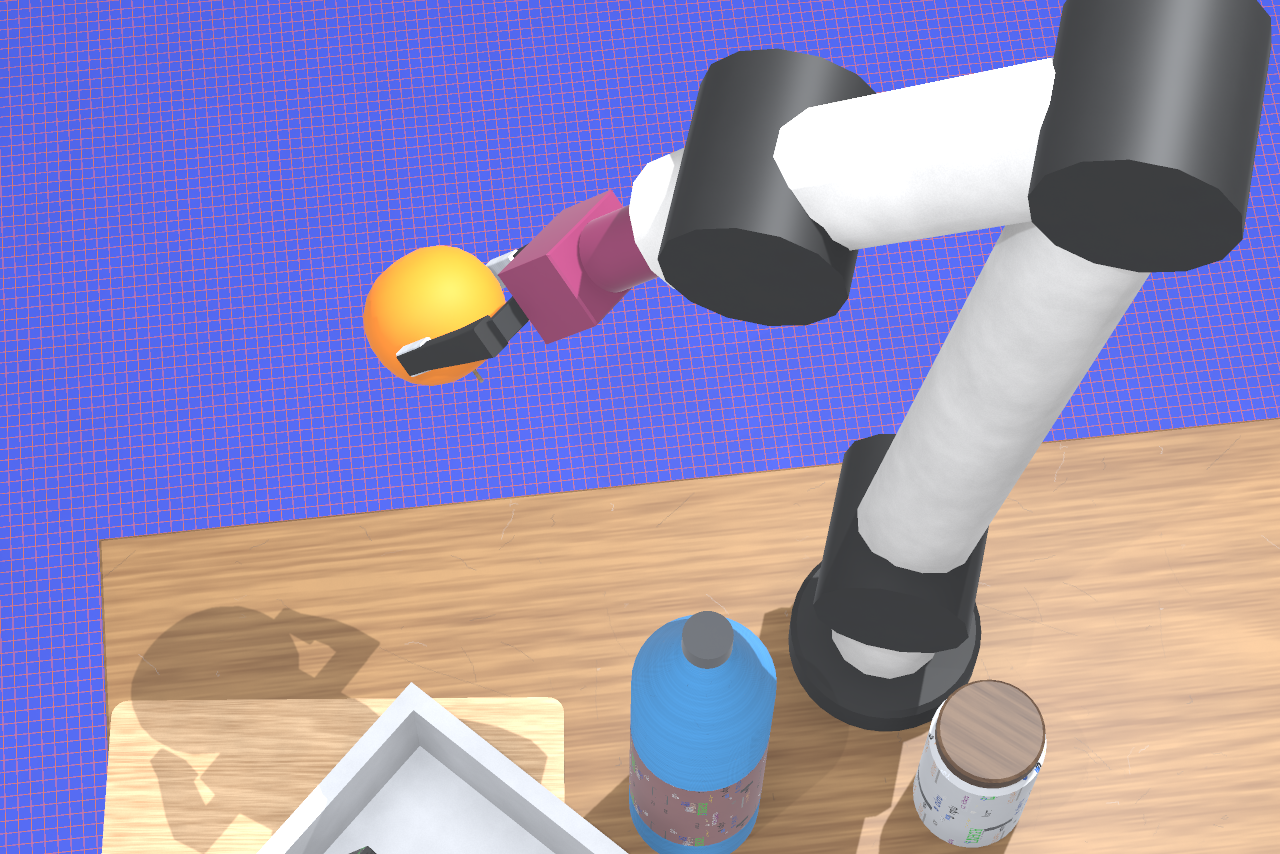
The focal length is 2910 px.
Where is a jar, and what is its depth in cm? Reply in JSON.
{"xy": [979, 763], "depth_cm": 184.1}
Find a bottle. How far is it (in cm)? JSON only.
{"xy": [699, 734], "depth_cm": 173.3}
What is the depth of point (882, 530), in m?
1.777
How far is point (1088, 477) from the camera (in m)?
2.075
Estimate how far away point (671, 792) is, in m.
1.825
